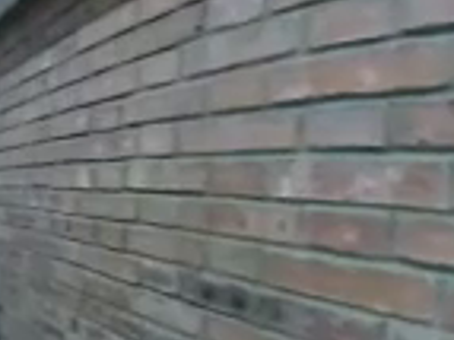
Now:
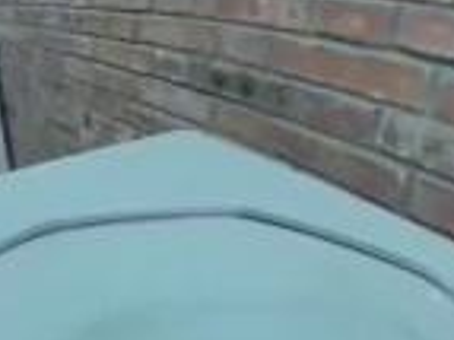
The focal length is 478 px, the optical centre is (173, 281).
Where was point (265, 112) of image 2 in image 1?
[259, 326]
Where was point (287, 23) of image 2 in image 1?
[277, 237]
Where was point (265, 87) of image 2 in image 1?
[258, 300]
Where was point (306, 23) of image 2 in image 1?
[296, 236]
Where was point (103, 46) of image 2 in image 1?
[91, 253]
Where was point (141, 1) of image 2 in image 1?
[128, 211]
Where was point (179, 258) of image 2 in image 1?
out of view
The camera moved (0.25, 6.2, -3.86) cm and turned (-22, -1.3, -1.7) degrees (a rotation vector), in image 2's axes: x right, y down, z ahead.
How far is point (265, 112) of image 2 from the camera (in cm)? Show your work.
Same point in image 1: (259, 326)
Lens distortion: too large to triangulate
Depth ≈ 66.2 cm
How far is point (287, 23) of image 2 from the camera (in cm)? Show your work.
Same point in image 1: (277, 237)
Lens distortion: too large to triangulate
Depth ≈ 57.4 cm
